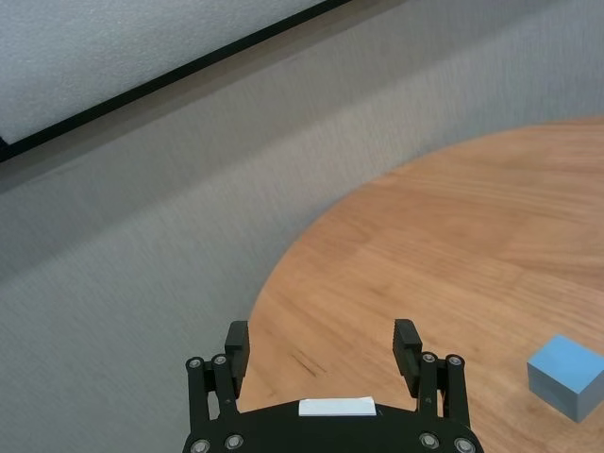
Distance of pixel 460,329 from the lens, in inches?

12

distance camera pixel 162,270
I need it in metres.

0.50

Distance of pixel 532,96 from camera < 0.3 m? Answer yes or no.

no

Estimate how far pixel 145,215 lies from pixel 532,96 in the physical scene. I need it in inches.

25

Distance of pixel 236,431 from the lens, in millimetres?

99

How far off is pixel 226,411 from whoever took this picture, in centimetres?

12

